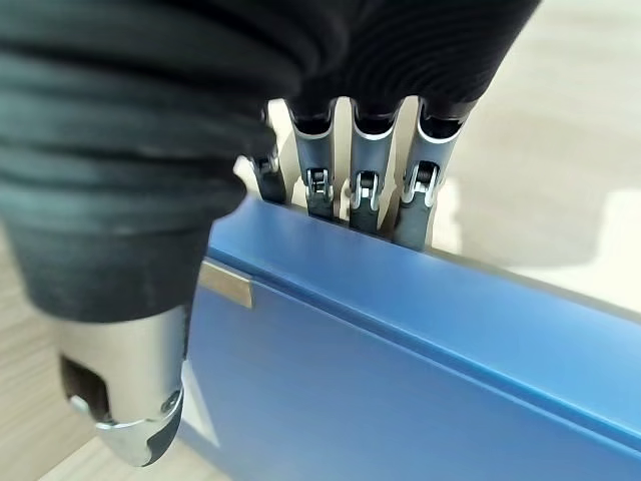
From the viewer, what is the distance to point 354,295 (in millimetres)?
103

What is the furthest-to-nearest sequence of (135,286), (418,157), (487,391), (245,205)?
1. (245,205)
2. (418,157)
3. (487,391)
4. (135,286)

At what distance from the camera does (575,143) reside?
120 millimetres

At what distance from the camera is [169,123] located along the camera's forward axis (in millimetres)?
50

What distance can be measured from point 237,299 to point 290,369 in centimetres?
3.7

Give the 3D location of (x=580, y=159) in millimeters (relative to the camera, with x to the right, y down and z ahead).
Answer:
(107, -37, 121)

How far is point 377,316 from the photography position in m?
0.099

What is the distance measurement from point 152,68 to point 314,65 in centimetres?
3.2

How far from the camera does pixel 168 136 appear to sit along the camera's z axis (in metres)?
0.050

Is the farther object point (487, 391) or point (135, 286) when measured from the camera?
point (487, 391)

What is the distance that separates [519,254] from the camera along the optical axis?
0.467 ft

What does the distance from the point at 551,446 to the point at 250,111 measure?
126 mm

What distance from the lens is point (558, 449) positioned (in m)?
0.094

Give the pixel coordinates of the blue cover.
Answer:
[400, 381]

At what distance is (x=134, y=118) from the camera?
48mm

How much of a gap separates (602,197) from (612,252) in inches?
0.91

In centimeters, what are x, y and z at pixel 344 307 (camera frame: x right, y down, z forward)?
(1.3, 1.6, 9.9)

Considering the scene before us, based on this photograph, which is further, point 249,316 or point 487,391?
point 249,316
